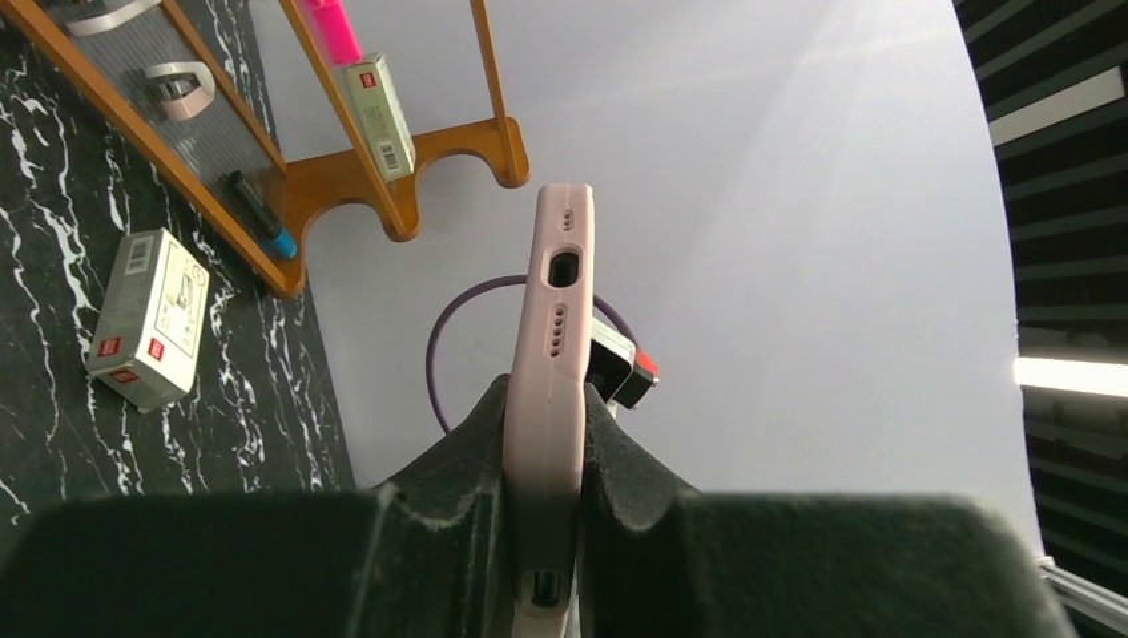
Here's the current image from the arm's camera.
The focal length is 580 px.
**Question:** Give an estimate of the overall length of the small white box near (150, 322).
**Answer:** 11.8 centimetres

**Question:** Is the phone near (542, 448) nearer to the camera than the small white box near (150, 322), or the other way round?
**Answer:** The phone

